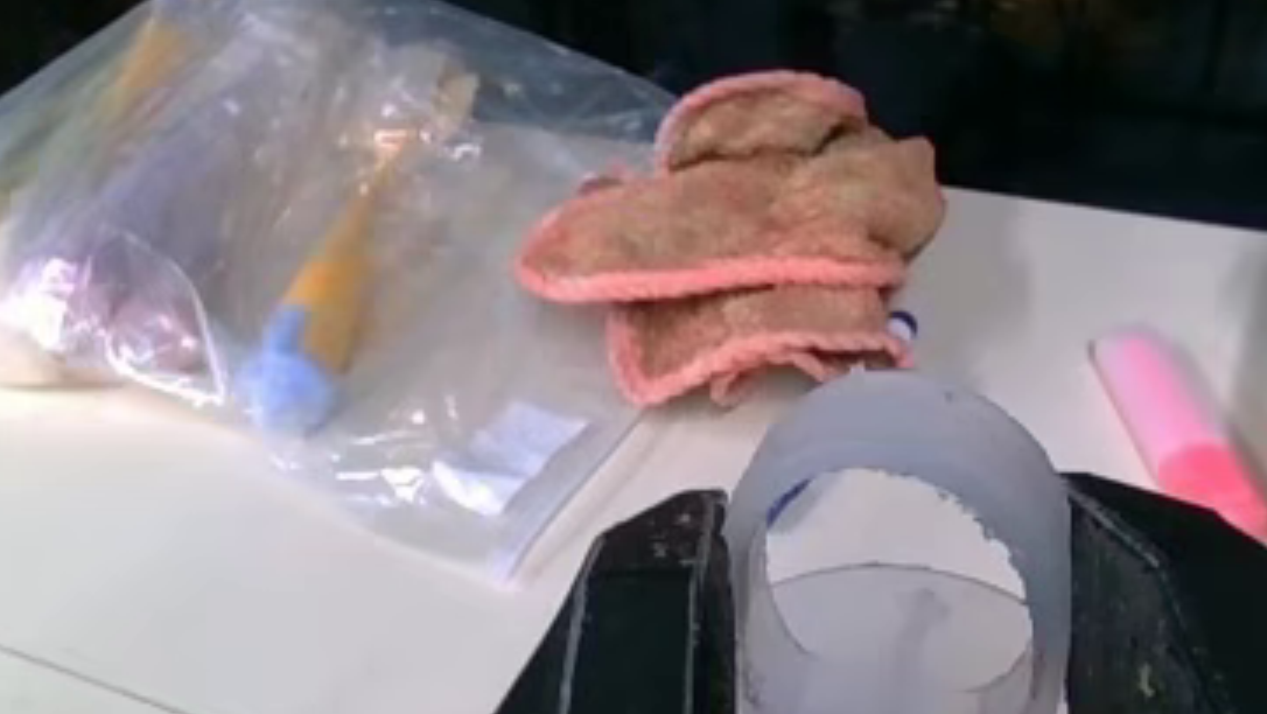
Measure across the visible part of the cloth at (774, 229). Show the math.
Actual span ≈ 17.4 cm
Edge pixels: (524, 284), (942, 194)
Span in the image = √((942 − 524)² + (284 − 194)²) = 428 px
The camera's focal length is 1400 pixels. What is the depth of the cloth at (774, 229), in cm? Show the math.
Depth = focal length × actual span ÷ span in the image = 1400 × 17.4 ÷ 428 = 56.9 cm
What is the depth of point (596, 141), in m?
0.617
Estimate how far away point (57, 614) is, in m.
0.460
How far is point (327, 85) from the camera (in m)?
0.640
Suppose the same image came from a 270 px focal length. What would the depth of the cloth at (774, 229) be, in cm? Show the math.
Depth = focal length × actual span ÷ span in the image = 270 × 17.4 ÷ 428 = 11.0 cm
